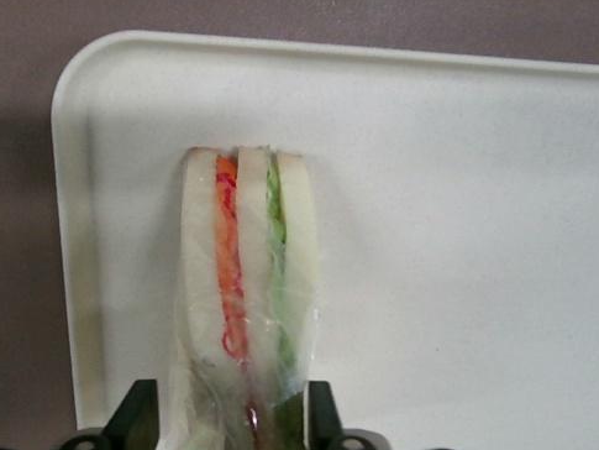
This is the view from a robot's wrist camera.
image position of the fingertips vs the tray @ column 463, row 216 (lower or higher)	lower
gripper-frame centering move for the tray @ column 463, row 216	right: 0.101 m / up: 0.057 m
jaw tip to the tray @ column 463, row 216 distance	0.133 m
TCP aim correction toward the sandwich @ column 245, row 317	right: 0.004 m / up: 0.034 m
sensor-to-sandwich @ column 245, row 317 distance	0.145 m
